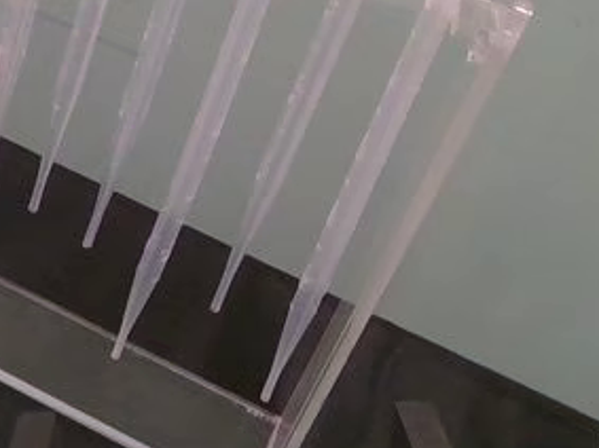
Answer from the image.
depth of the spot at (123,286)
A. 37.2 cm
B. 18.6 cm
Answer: A
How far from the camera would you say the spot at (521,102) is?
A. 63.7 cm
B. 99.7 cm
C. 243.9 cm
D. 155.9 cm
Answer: A
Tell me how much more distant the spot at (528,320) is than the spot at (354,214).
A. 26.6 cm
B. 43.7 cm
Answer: B
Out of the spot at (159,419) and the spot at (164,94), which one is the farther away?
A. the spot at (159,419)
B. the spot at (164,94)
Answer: B
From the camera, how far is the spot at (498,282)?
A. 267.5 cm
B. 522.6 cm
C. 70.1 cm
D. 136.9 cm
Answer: C
